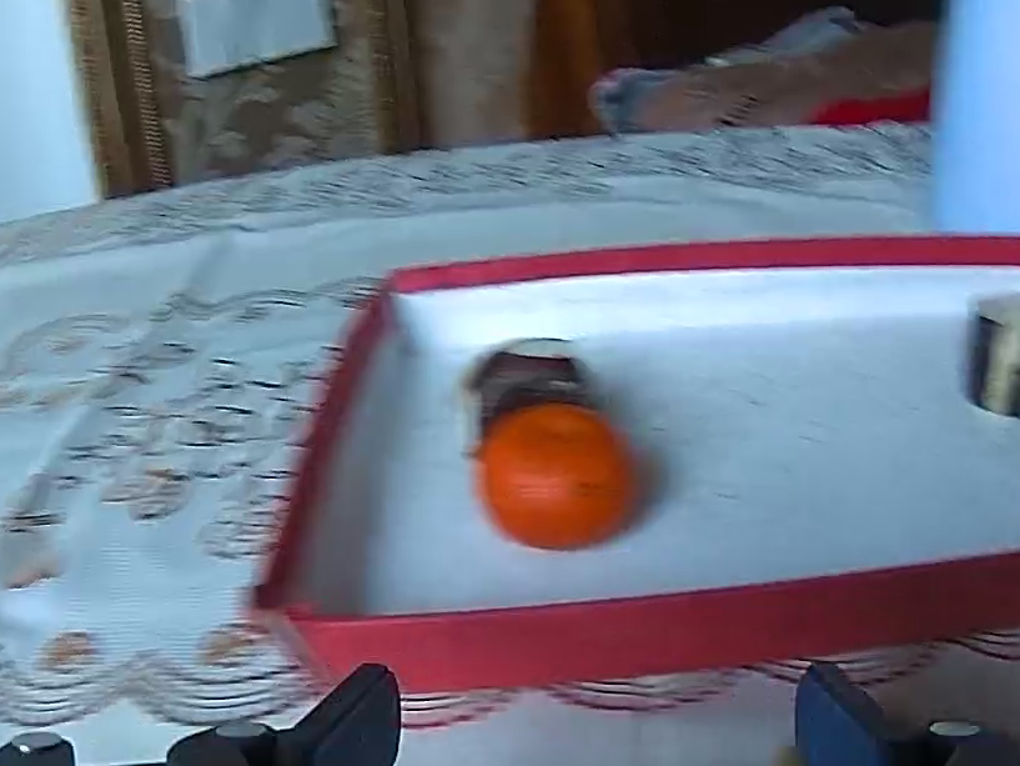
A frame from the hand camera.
1. Which way, left or right, is the correct direction to pan the camera to centre the red-rimmed white tray at 834,502?
Right.
2. Which image half, right or left, should the arm drop a lid in so it is on the other side from the part of the red-rimmed white tray at 834,502?
Left.
